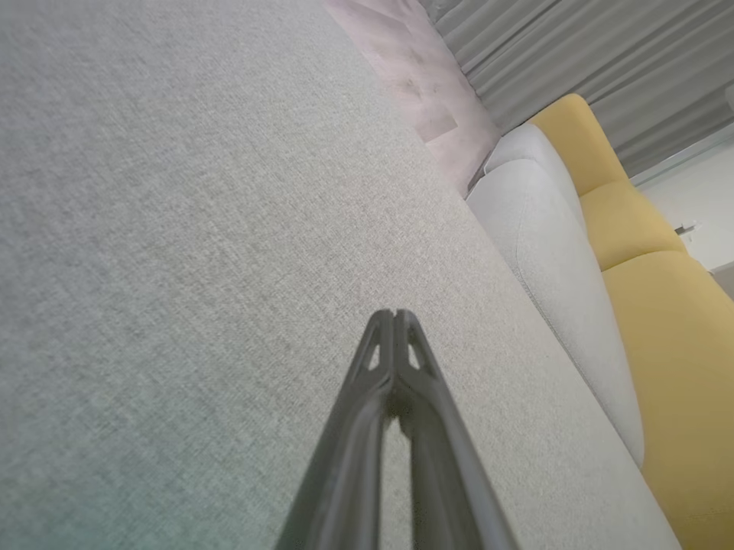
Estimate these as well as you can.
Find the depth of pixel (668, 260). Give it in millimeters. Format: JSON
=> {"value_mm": 1316}
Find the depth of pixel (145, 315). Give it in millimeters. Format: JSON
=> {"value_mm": 121}
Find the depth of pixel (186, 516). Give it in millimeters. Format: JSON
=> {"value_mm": 106}
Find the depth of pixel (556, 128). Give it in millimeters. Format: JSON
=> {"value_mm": 2415}
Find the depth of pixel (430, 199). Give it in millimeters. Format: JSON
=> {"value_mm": 313}
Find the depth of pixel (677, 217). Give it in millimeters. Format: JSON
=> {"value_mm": 2071}
